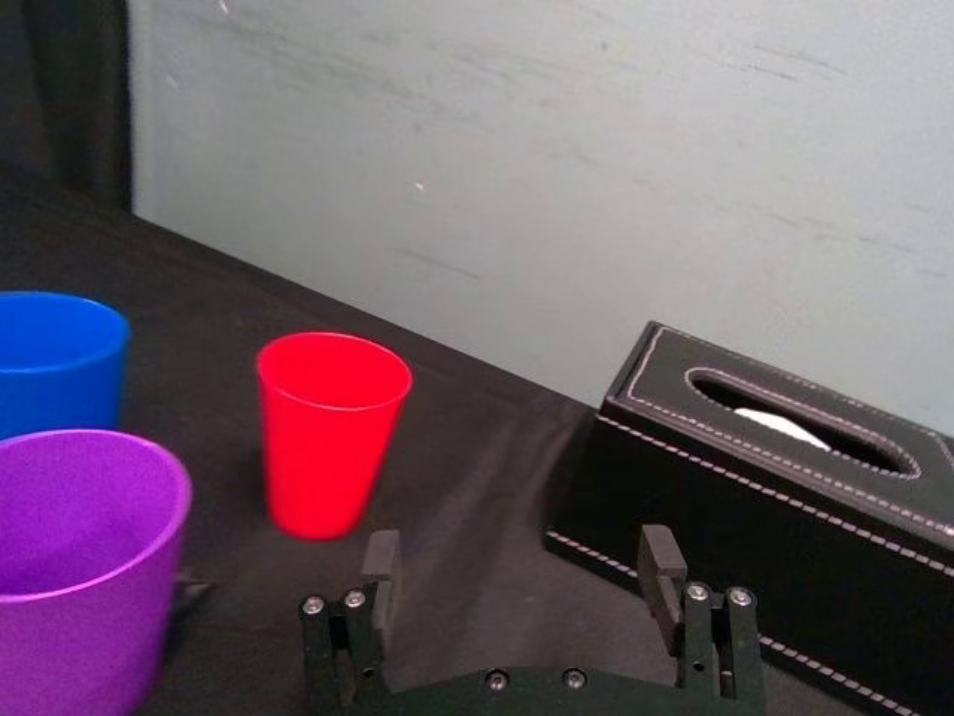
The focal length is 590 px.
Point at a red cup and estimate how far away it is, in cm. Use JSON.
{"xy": [330, 433], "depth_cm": 23.2}
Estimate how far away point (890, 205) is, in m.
0.574
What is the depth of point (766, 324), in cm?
65.7
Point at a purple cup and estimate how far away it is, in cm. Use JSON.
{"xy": [84, 566], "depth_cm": 20.3}
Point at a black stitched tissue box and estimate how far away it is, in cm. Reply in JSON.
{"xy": [775, 492], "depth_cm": 24.5}
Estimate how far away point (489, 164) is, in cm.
70.3
